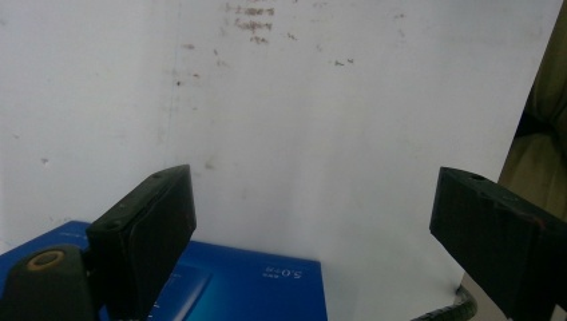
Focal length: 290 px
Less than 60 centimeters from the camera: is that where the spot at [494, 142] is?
Yes
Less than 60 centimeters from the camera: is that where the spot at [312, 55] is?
Yes
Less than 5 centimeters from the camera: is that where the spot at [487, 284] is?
No
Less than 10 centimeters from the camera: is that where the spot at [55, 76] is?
No
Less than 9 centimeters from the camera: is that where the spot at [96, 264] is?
Yes
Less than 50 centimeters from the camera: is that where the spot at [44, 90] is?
Yes
